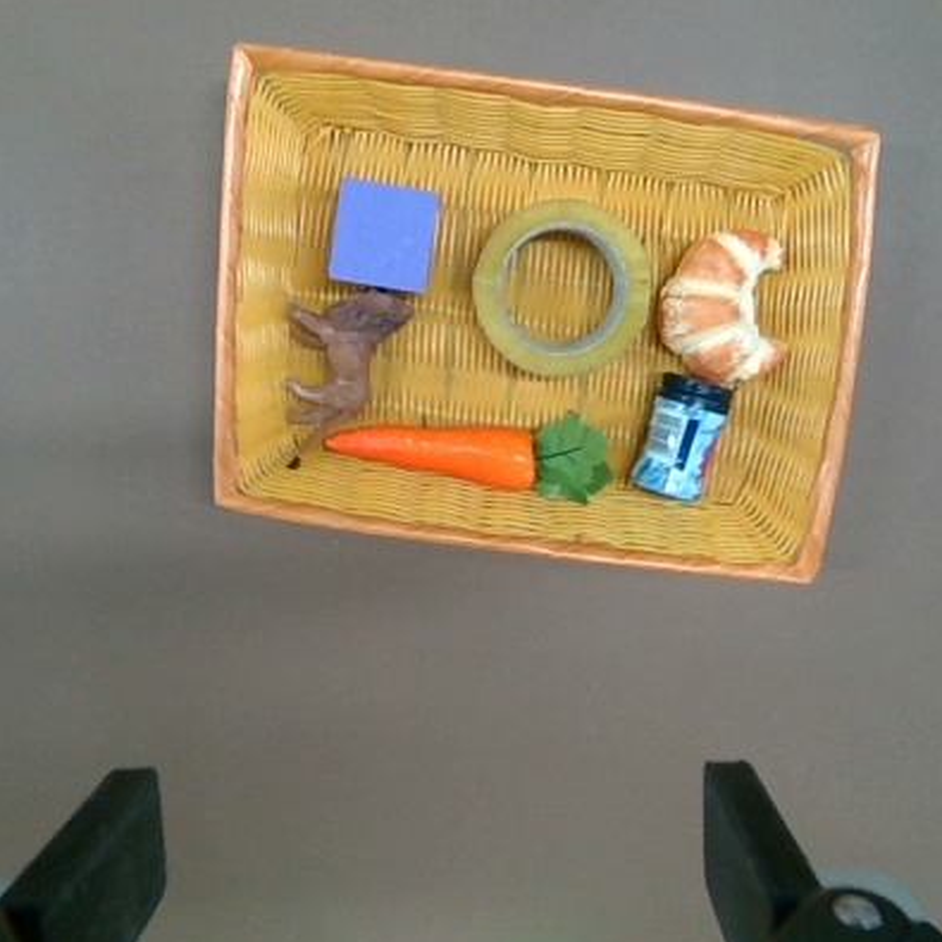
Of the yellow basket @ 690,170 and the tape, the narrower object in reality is the tape.
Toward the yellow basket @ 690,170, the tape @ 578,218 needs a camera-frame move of 7.3 cm right, 3.3 cm up and 0.7 cm forward.
